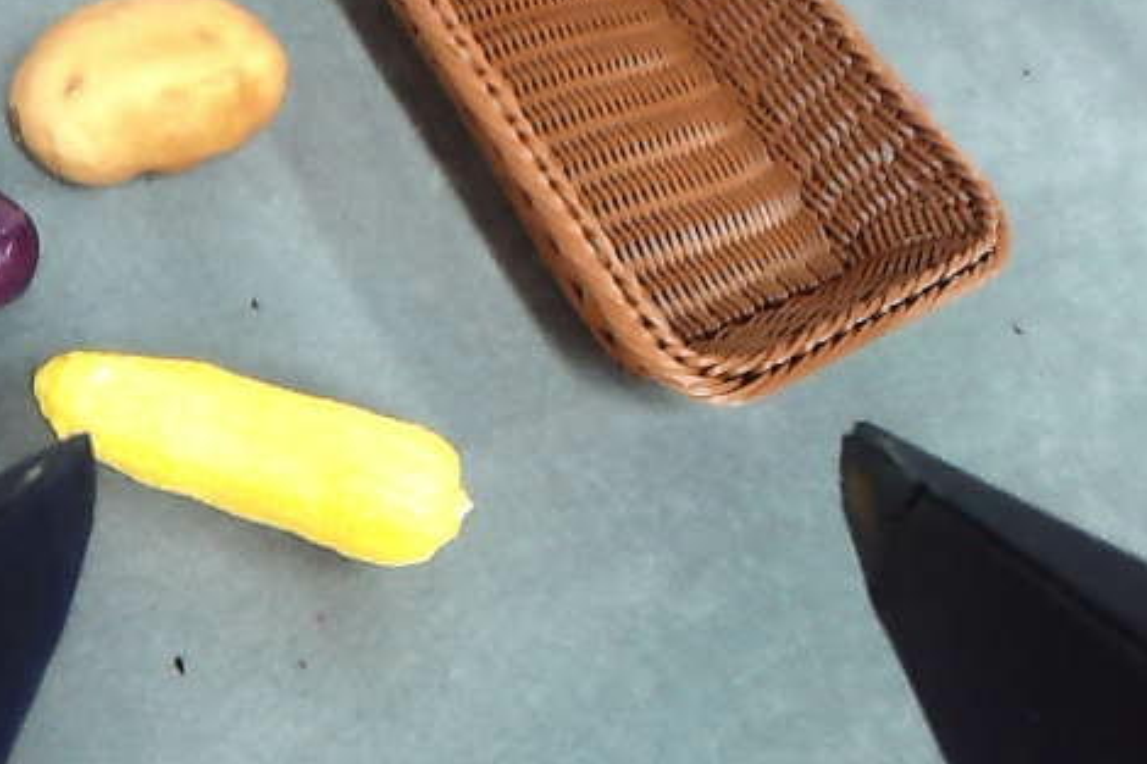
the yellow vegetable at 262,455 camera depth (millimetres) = 322
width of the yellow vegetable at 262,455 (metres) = 0.04
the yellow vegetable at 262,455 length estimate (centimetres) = 14
